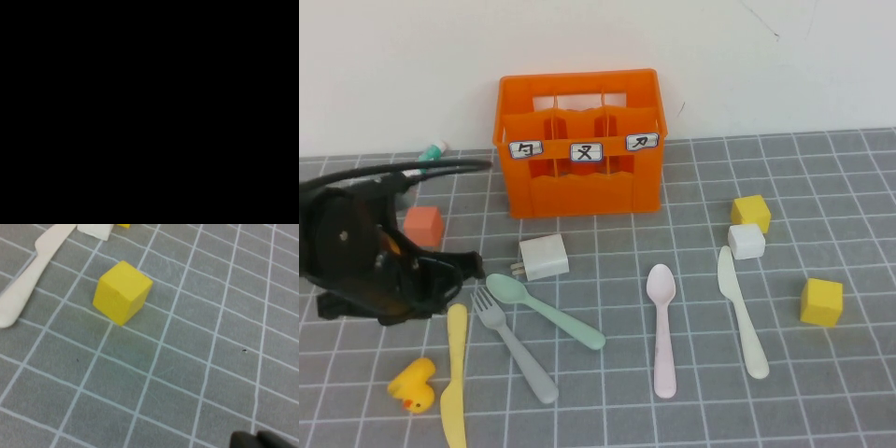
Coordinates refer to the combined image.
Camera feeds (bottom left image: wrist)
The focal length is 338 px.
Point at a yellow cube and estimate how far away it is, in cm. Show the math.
Pixel: (123, 292)
Edges: (104, 314), (137, 269)
Size in the image = √((137 - 104)² + (314 - 269)²) = 56 px
Physical size ≈ 4.9 cm
Depth = focal length · physical size / size in the image = 338 · 4.9 / 56 = 29.6 cm
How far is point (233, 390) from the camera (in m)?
0.30
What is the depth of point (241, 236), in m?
0.44
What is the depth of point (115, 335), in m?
0.30
